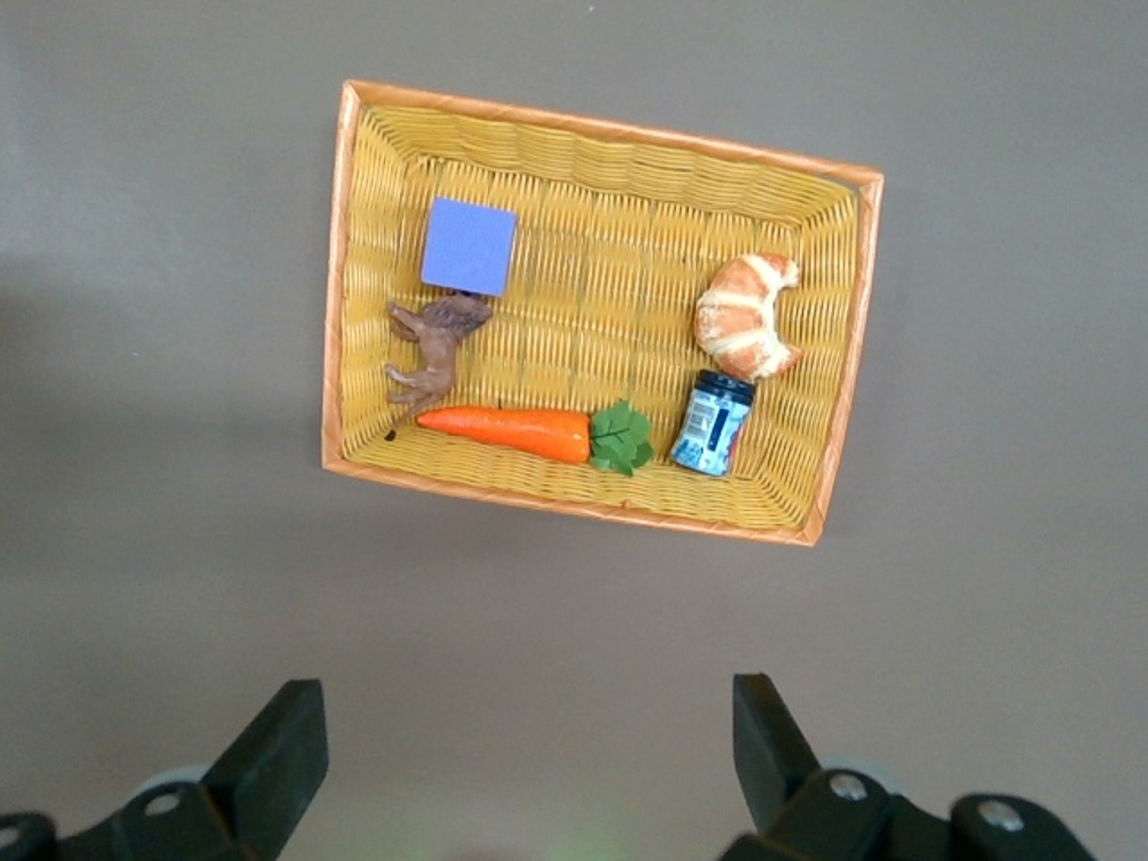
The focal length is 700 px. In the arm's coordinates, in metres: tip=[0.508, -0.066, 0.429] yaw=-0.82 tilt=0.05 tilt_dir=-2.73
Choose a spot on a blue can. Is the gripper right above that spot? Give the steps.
Blue can: at (723, 399)
Going straight down, the gripper lands at: (567, 429)
Offset right in the image ≈ 0.122 m
Offset up in the image ≈ 0.024 m
Image right, in the arm's axes = (cos(yaw), sin(yaw)) = (cos(-0.82), sin(-0.82)) = (0.682, -0.731)
Image up, in the arm's axes = (-sin(yaw), cos(yaw)) = (0.731, 0.682)
Move = offset right · image right + offset up · image up = 0.122 · (0.682, -0.731) + 0.024 · (0.731, 0.682) = (0.101, -0.073) m
Goal = tip + move = (0.508, -0.066) + (0.101, -0.073) = (0.609, -0.139) m
Length of the move = √(0.101² + (-0.073)²) = 0.125 m
Lined up (within 0.02 m)? 0.125 ≥ 0.02, so no
